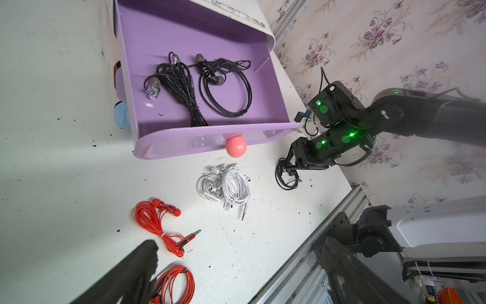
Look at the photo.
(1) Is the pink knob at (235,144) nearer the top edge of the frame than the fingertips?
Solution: Yes
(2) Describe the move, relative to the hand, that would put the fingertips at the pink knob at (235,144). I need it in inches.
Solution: Left by 0.2 inches, up by 0.4 inches and forward by 4.2 inches
